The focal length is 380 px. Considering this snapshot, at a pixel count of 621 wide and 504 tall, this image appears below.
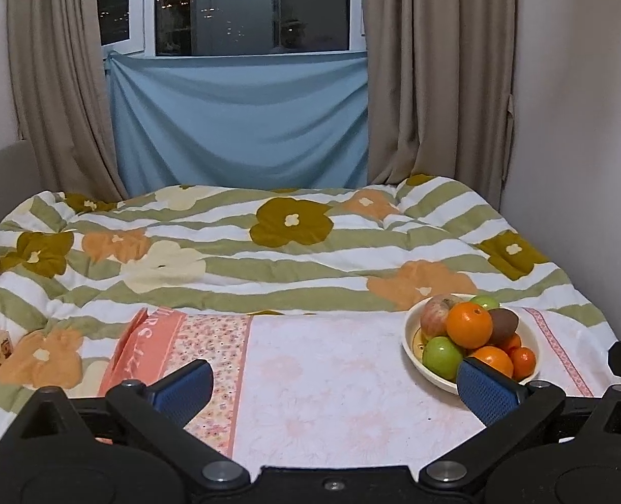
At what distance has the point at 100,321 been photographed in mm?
855

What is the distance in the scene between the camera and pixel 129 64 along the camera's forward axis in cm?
139.5

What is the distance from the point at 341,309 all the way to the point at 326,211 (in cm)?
41.7

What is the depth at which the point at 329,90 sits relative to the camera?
5.069 feet

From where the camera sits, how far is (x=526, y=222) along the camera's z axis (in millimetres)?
1407

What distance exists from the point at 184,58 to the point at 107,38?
403 mm

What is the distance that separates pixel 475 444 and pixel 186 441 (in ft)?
0.200

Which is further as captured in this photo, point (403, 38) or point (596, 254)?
point (403, 38)

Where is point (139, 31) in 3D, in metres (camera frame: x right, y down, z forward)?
(-0.762, -0.977, 1.347)

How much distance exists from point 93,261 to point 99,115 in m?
0.739

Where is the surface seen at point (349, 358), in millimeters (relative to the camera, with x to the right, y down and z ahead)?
(50, 140, 485)

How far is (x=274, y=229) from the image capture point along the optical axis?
1.161 m

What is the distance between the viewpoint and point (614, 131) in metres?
0.843

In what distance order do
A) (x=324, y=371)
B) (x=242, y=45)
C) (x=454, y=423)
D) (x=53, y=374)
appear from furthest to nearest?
(x=242, y=45) → (x=53, y=374) → (x=324, y=371) → (x=454, y=423)

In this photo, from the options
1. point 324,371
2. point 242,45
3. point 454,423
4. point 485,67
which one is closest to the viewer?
point 454,423

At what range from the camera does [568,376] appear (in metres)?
0.420

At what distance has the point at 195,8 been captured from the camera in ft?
4.449

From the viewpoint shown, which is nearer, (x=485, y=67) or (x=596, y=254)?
(x=596, y=254)

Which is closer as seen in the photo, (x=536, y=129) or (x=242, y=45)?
(x=536, y=129)

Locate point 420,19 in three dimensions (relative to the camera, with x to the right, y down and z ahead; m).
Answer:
(0.381, -0.858, 1.155)

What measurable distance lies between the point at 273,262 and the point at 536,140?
1.122m

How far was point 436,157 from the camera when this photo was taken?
1422 millimetres

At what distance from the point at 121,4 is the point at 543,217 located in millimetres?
2007
